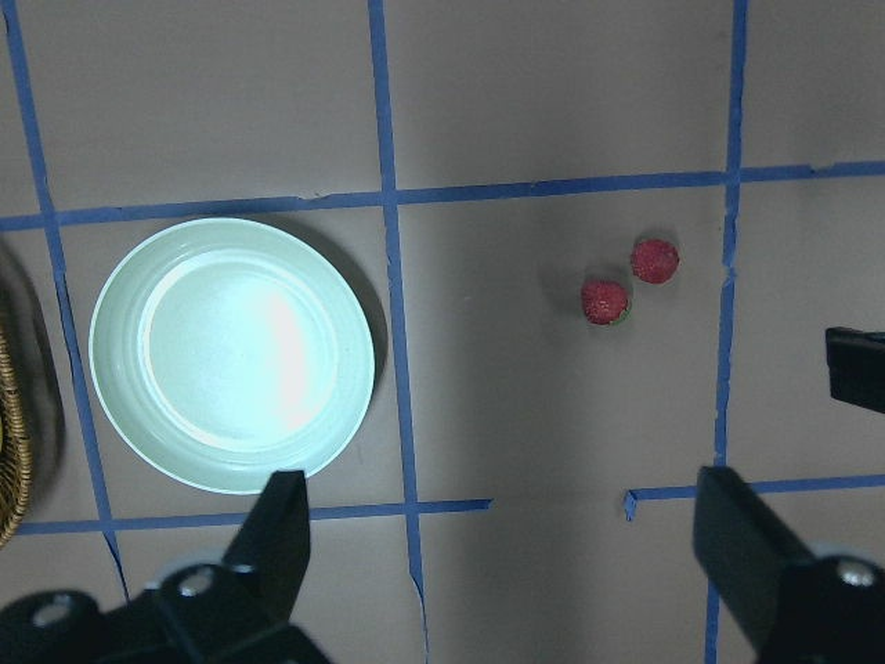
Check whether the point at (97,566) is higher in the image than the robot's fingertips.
No.
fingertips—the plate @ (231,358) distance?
0.358 meters.
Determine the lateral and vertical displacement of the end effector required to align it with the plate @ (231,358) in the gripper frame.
0.180 meters to the left / 0.047 meters down.
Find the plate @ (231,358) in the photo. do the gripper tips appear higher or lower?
Lower.
